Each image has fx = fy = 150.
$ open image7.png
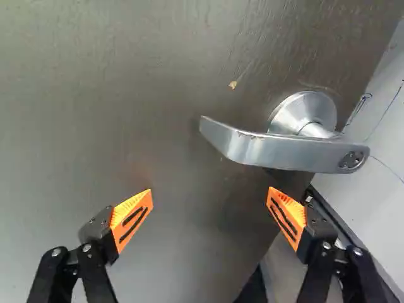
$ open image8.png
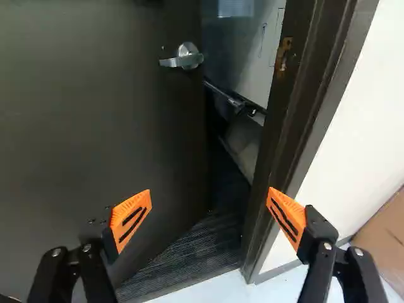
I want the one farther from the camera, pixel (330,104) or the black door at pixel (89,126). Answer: the black door at pixel (89,126)
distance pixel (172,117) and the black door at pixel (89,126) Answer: 10.9 inches
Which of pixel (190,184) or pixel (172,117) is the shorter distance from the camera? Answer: pixel (172,117)
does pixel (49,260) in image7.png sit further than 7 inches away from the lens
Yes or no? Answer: no
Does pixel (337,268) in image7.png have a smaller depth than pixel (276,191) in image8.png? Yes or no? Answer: yes
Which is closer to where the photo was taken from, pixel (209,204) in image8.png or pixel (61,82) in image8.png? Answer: pixel (61,82) in image8.png
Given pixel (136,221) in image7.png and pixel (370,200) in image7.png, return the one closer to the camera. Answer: pixel (136,221) in image7.png
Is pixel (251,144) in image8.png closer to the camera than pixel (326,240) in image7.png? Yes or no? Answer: no
